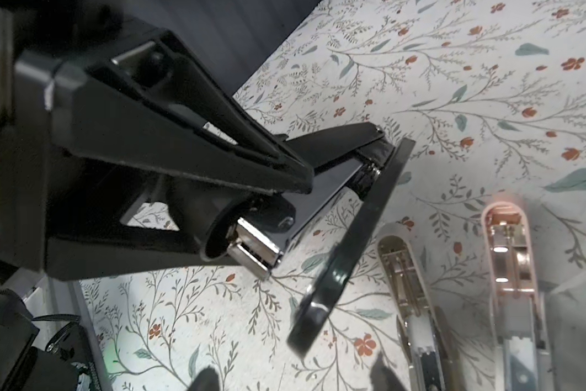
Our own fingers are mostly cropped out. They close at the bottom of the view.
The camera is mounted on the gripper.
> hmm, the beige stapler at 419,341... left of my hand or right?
right
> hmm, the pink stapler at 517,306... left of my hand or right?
right
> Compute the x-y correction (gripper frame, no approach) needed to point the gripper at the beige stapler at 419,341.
Go 3.0 in right and 3.8 in down.
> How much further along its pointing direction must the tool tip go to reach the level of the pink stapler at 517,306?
3.6 in or so.
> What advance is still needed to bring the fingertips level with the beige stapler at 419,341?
3.8 in.
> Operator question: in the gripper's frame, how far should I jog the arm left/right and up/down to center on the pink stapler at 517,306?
It's 4.9 in right and 2.6 in down.
